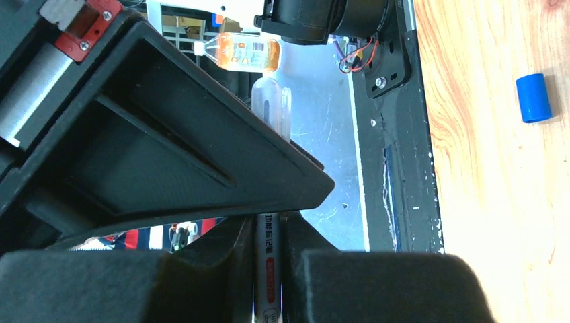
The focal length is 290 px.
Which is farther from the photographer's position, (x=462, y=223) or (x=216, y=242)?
(x=462, y=223)

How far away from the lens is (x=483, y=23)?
0.237 meters

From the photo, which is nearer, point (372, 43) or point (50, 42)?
point (50, 42)

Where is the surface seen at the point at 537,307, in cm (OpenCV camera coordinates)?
(18.2, 10.5, 20.5)

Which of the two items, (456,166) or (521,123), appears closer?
(521,123)

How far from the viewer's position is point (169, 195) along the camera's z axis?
0.093 meters

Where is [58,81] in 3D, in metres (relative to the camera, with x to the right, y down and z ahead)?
(-0.059, -0.020, 0.075)

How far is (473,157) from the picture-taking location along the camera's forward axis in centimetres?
24.7

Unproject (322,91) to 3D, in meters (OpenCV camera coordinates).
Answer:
(0.071, -0.120, 0.506)

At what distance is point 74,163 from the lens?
0.088 metres

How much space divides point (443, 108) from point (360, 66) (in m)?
0.143

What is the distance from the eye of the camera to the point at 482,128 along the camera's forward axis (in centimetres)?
24.0

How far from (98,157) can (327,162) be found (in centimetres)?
42.9

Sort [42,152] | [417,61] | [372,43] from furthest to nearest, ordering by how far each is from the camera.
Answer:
[372,43] > [417,61] > [42,152]

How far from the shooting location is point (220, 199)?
0.097 metres

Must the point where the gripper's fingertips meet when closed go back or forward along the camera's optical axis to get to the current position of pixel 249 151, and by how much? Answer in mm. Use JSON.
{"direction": "back", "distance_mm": 55}

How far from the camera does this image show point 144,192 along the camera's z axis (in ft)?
0.302

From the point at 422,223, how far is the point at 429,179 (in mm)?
47

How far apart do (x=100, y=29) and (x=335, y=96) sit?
0.421 metres

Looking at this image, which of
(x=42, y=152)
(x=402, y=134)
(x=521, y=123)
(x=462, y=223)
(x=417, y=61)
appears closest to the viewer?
(x=42, y=152)

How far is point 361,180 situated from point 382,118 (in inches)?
3.63

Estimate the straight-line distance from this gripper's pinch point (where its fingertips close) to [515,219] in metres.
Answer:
0.196

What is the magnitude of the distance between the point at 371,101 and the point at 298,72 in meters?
0.273

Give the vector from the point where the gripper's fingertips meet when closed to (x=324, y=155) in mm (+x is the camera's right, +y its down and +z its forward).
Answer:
(80, -26, 355)

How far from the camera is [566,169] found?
18.8cm

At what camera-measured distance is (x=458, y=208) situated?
26.2cm

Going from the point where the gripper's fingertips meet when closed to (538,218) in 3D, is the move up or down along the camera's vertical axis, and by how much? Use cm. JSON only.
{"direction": "down", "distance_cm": 2.2}
